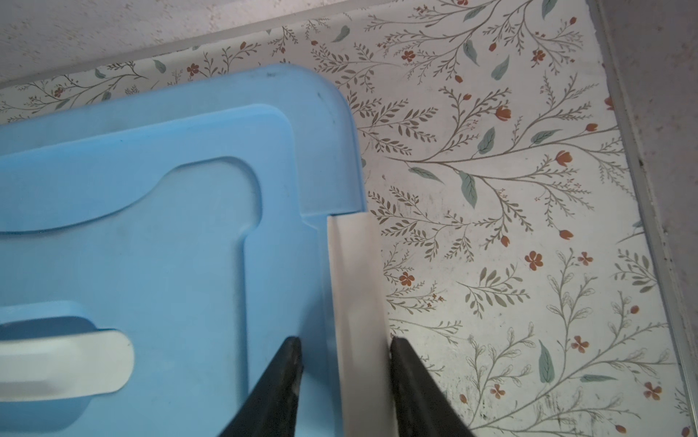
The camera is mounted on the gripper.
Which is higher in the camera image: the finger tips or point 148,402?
the finger tips
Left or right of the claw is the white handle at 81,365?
left
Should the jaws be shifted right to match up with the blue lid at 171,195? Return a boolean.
false
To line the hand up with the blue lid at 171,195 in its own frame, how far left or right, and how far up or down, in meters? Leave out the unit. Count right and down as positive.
-0.080, -0.043
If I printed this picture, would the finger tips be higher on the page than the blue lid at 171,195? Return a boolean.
false
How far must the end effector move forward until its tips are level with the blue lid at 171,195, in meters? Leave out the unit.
0.044
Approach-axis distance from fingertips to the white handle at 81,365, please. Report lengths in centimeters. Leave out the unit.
0.6
